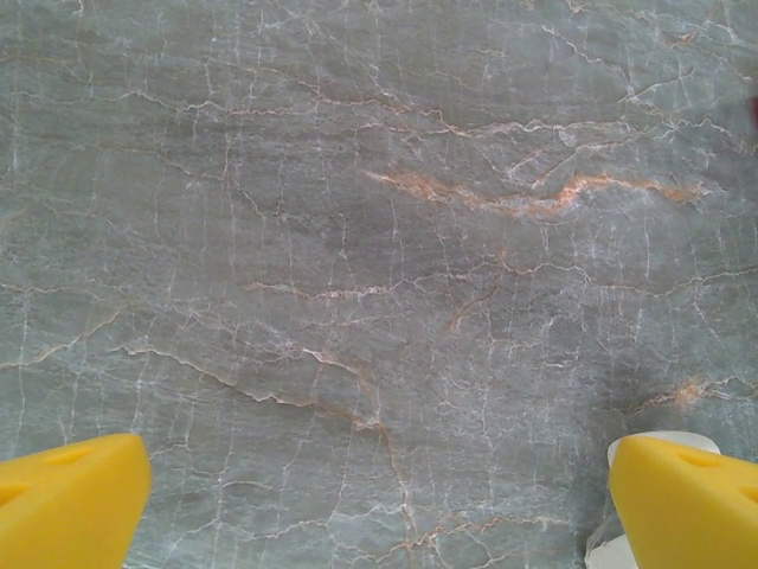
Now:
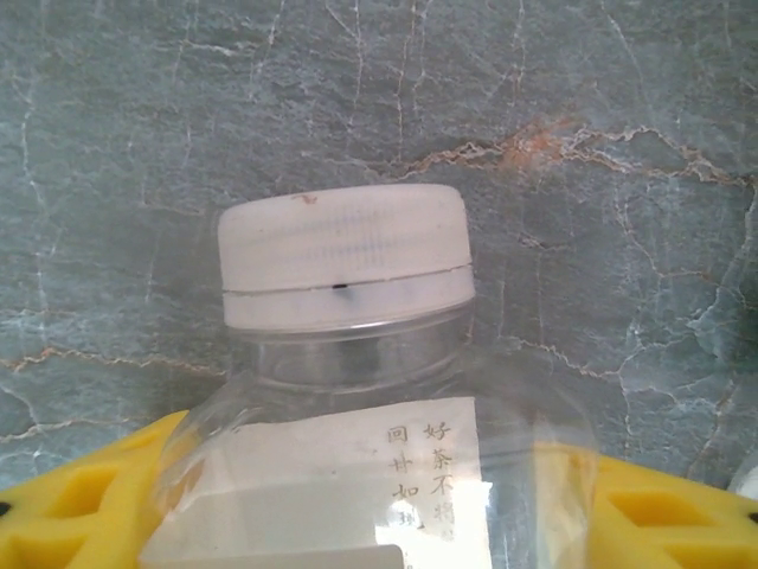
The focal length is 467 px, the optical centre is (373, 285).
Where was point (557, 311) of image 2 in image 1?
hidden
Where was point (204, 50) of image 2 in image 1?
[551, 366]
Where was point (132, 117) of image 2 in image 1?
[524, 401]
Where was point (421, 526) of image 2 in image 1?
out of view
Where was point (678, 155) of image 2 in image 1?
[749, 388]
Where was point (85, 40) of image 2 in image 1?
[505, 368]
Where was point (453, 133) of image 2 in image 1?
[652, 390]
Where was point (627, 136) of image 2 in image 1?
[725, 381]
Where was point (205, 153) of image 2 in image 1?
[554, 414]
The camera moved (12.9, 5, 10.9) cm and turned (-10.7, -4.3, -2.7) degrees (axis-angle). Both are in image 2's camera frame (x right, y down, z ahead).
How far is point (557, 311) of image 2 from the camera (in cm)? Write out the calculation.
In image 1: hidden, so can't triangulate
Estimated depth: about 11.2 cm
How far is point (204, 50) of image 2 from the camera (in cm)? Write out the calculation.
In image 1: (551, 366)
Lens distortion: small
Without the rotation = (551, 366) rotated by (10.7, 4.3, 2.7) degrees = (587, 288)
Parallax in x = 587 - 204 = 383 px
Pixels from centre = 587 - 373 = 214 px
Depth = (focal length * move right - pixels from centre * move ahead) / parallax = (467 * 12.9 - 214 * 10.9) / 383 = (6024.3 - 2332.6) / 383 = 3691.7 / 383 = 9.6 cm
